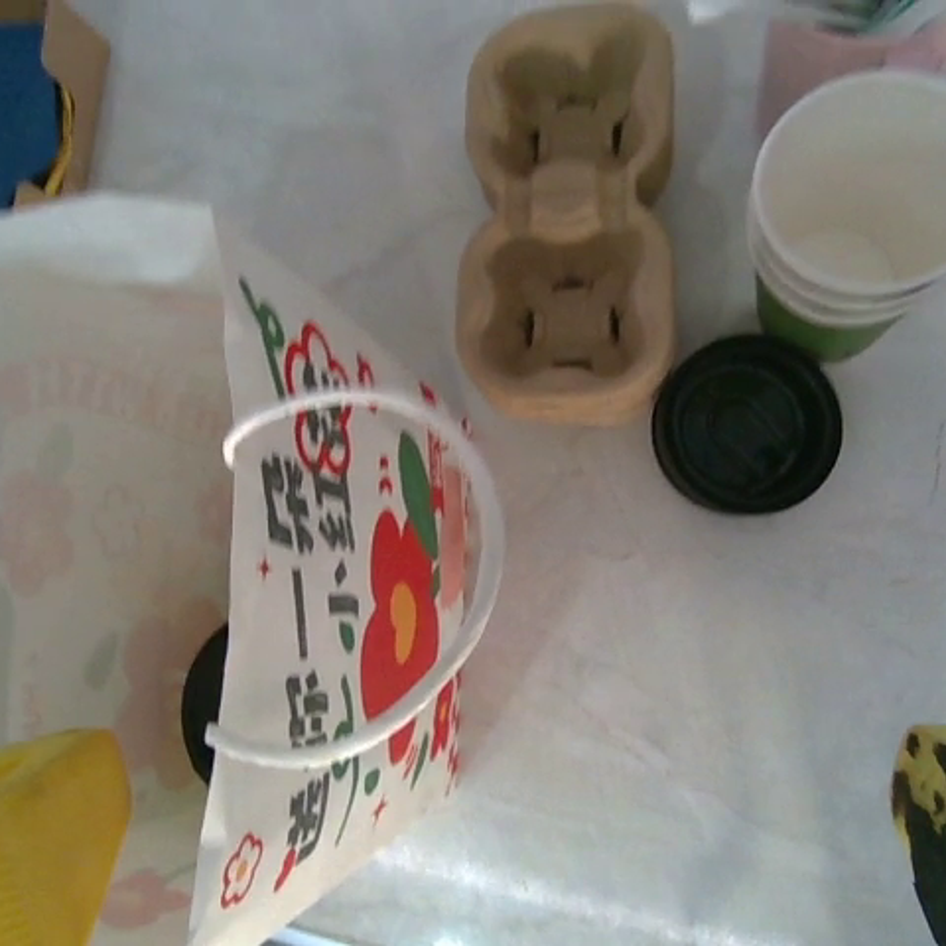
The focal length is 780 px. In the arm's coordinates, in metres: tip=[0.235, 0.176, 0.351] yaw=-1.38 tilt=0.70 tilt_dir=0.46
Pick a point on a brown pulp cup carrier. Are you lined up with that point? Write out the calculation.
Brown pulp cup carrier: at (568, 276)
Where the gripper would land if lowered straight down: (640, 669)
Offset right in the image ≈ -0.027 m
Offset up in the image ≈ 0.204 m
Image right, in the arm's axes = (cos(yaw), sin(yaw)) = (cos(-1.38), sin(-1.38)) = (0.190, -0.982)
Image up, in the arm's axes = (-sin(yaw), cos(yaw)) = (0.982, 0.190)
Move = offset right * image right + offset up * image up = -0.027 * (0.190, -0.982) + 0.204 * (0.982, 0.190) = (0.195, 0.065) m
Goal = tip + move = (0.235, 0.176) + (0.195, 0.065) = (0.430, 0.241) m
Length of the move = sqrt(0.195^2 + 0.065^2) = 0.206 m
Lined up (within 0.02 m)? 0.206 >= 0.02, so no
